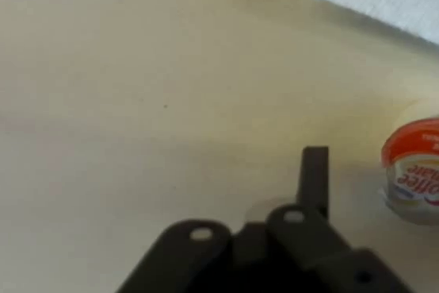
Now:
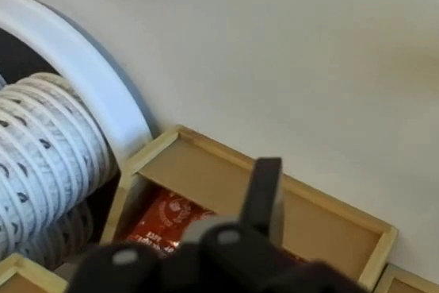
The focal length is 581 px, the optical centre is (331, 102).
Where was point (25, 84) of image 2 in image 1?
out of view
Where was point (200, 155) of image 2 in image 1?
out of view
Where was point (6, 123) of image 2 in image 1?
out of view
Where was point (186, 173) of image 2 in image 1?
out of view
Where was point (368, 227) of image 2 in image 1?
out of view
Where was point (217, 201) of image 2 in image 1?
out of view
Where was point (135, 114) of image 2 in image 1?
out of view
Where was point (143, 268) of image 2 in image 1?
on the gripper
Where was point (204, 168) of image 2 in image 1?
out of view
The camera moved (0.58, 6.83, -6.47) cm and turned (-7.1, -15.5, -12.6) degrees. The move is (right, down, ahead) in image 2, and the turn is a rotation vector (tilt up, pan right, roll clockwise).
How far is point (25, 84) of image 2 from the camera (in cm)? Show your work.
In image 1: out of view, so can't triangulate
Depth by eye ~ 38.4 cm
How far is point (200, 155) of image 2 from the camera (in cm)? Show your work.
In image 1: out of view, so can't triangulate
Depth by eye ~ 38.4 cm
